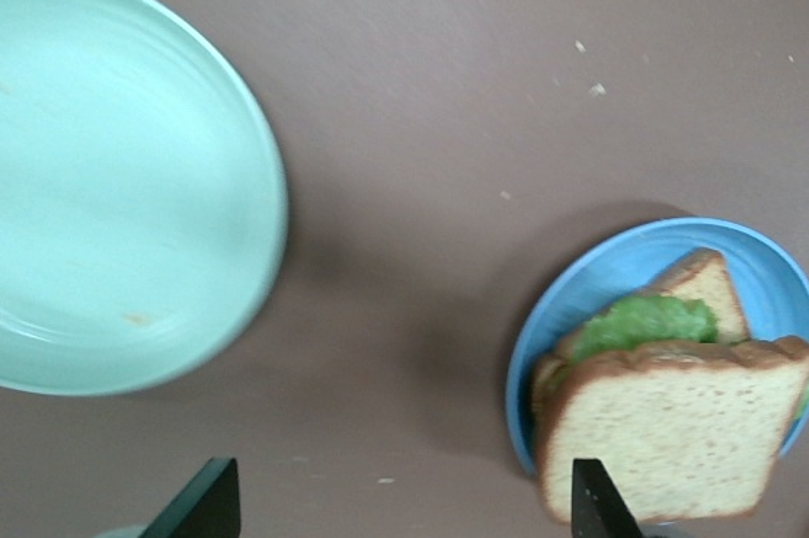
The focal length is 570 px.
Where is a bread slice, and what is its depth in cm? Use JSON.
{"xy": [686, 420], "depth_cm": 28.9}
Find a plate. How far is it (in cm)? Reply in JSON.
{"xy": [128, 183], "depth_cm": 27.6}
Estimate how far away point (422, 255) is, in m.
0.314
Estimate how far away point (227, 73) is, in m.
0.255
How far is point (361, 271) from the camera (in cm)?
31.1
